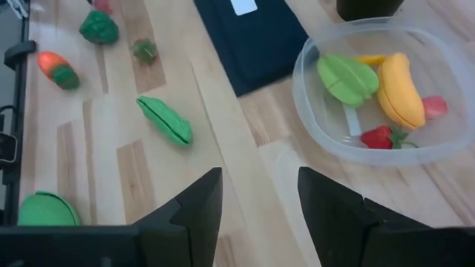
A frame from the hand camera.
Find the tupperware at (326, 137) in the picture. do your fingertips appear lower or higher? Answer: Lower
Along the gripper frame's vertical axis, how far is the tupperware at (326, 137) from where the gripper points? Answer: 3.0 centimetres down
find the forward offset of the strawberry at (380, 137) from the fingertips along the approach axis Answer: 13.7 centimetres
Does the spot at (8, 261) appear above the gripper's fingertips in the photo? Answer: No
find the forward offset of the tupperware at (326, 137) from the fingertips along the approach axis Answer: 12.6 centimetres
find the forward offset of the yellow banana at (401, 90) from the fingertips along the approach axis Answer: 16.6 centimetres
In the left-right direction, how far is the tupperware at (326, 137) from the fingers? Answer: 7.5 centimetres right
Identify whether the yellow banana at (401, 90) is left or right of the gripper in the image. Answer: Right
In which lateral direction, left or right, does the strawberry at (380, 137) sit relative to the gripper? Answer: Right
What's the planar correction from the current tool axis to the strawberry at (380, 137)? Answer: 13.6 centimetres right, 3.4 centimetres down
